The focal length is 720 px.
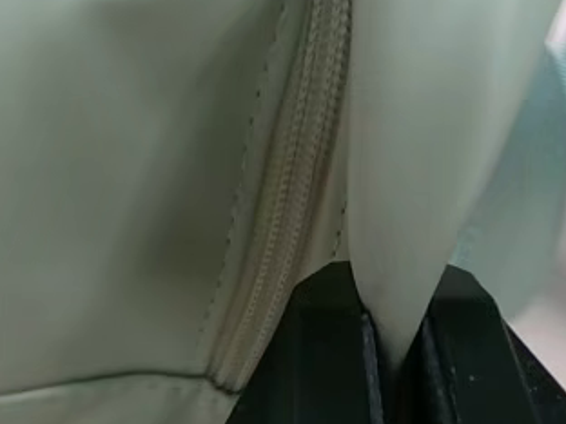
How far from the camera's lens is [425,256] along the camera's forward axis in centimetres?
7.1

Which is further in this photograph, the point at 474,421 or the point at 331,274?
the point at 331,274

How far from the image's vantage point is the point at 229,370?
0.113 meters

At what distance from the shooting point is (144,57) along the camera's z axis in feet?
0.292

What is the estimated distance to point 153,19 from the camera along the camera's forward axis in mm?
87

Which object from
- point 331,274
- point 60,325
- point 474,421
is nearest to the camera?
point 474,421

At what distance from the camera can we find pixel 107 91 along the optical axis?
90 millimetres

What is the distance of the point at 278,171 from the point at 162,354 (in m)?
0.036

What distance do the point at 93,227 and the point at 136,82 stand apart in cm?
2.1

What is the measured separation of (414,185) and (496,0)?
21 mm

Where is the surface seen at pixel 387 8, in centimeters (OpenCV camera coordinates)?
(1.1, -2.1, 7.5)

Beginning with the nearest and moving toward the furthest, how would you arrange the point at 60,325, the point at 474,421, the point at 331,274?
the point at 474,421
the point at 331,274
the point at 60,325

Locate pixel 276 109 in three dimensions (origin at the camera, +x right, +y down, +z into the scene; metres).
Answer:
(-0.001, -0.013, 0.094)

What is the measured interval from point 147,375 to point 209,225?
0.029 m

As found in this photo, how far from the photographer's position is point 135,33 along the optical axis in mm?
88

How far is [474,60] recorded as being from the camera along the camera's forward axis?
7.2 centimetres

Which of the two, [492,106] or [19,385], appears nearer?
[492,106]

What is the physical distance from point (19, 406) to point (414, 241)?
0.078m

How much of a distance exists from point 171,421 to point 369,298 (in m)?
0.058

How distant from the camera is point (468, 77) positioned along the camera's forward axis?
71 millimetres

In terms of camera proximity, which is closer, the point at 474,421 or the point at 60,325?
the point at 474,421

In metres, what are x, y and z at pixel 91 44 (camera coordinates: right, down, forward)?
(-0.023, -0.020, 0.088)

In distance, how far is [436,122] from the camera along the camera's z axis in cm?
7.1
